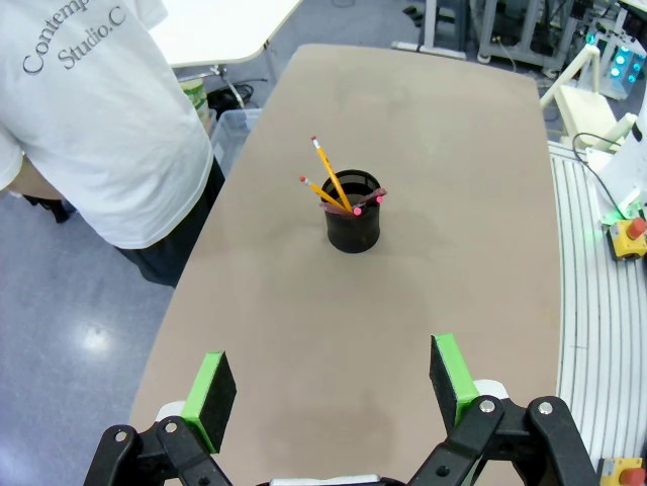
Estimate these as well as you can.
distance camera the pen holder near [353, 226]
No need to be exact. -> 20 inches
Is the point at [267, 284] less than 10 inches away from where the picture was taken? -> no
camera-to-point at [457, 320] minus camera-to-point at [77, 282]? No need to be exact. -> -47 inches
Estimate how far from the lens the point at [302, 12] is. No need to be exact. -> 110 inches
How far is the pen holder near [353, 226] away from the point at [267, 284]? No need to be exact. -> 6 inches
